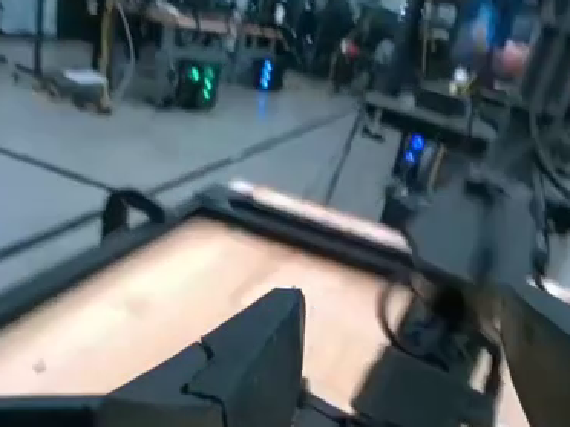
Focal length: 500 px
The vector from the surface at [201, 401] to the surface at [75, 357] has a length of 0.357 m.
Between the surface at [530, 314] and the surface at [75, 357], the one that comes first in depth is the surface at [530, 314].
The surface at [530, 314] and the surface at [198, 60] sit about 4.837 m from each other.
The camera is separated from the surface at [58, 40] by 4.563 m.
